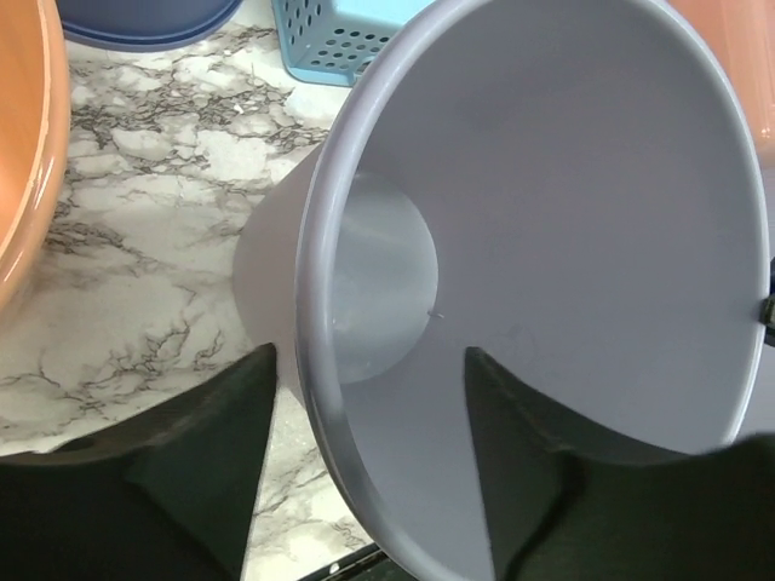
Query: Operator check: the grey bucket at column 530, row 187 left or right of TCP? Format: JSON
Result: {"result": "right"}
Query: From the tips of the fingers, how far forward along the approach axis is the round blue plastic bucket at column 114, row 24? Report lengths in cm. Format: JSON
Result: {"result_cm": 29}
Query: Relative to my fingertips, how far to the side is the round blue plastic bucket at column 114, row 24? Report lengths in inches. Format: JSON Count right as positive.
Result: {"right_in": -8}
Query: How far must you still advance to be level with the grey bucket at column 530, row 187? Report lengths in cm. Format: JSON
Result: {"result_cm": 15}
